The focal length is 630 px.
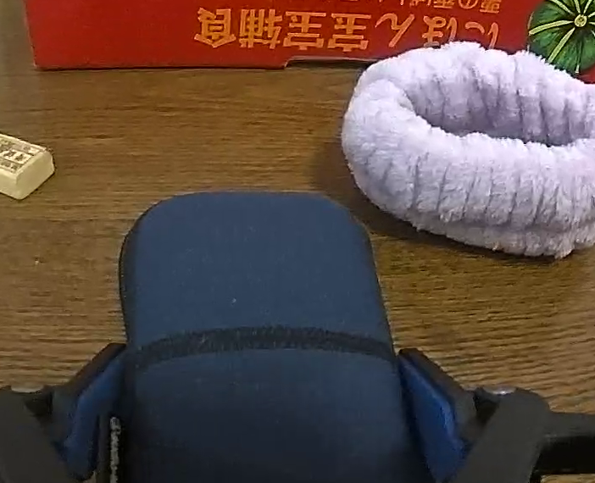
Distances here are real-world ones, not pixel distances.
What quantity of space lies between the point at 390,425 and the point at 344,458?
1.3 cm

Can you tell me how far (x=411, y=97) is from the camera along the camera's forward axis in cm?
20.0

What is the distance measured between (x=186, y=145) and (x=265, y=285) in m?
0.123

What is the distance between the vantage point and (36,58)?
0.293 metres

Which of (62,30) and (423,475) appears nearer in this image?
(423,475)

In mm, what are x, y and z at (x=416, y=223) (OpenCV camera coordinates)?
(39, -6, 206)

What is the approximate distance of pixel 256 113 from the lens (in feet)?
0.907

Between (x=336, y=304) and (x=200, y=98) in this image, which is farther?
(x=200, y=98)

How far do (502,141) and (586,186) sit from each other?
2.9 cm

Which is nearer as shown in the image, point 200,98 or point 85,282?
point 85,282

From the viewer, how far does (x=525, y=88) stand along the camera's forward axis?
0.191 meters

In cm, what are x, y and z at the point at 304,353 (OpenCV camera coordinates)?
(0.2, 2.3, 13.0)

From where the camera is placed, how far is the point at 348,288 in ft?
0.500

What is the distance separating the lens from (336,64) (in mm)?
317

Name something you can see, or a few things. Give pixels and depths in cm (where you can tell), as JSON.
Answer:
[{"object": "small beige block", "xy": [10, 163], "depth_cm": 22.0}, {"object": "fluffy purple band", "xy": [488, 147]}, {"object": "navy soft case", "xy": [252, 281], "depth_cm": 14.9}, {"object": "red cardboard box", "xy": [327, 20], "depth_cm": 29.2}]

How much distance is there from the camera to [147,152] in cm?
24.9

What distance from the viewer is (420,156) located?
184mm
